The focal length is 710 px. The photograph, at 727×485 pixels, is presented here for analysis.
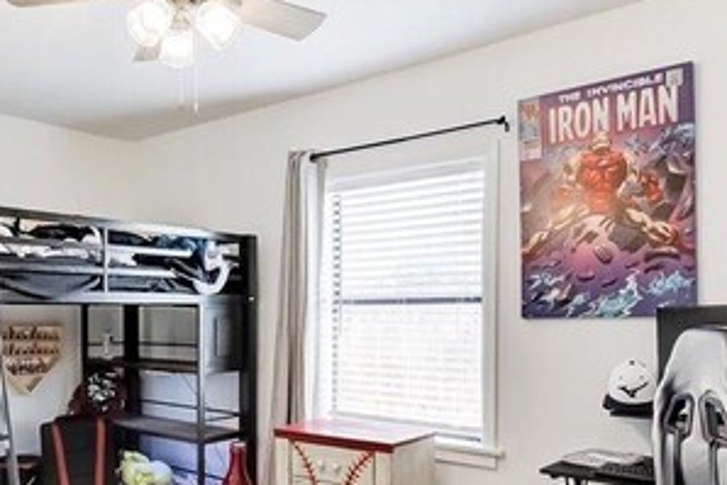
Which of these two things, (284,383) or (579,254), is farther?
(284,383)

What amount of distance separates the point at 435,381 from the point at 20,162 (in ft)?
9.40

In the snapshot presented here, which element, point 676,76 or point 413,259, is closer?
point 676,76

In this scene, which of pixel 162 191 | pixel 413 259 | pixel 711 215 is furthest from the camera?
pixel 162 191

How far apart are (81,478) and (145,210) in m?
1.98

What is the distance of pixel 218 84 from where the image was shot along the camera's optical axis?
3886 mm

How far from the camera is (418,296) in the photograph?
384cm

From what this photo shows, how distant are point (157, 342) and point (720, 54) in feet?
10.9

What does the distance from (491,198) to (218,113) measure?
1.83m

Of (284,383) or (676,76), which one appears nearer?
(676,76)

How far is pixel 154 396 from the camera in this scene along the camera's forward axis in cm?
457

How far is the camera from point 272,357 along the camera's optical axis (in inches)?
167

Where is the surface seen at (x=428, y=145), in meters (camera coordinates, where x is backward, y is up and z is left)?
(-3.80, 0.47, -0.29)

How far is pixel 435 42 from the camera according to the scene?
3.55 meters

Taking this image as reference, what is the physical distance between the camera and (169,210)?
4.76 m

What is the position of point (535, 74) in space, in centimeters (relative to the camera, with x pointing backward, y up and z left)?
(-353, 74, -72)

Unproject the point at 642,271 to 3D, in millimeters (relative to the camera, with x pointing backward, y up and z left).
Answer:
(-3197, -139, -1086)

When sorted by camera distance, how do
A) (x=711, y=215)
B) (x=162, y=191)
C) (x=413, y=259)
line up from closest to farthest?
(x=711, y=215)
(x=413, y=259)
(x=162, y=191)

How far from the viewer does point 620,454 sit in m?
3.07

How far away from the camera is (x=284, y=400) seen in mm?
3945

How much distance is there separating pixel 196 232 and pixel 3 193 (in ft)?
4.42

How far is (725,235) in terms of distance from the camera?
10.1 feet

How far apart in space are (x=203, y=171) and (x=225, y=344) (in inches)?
47.6
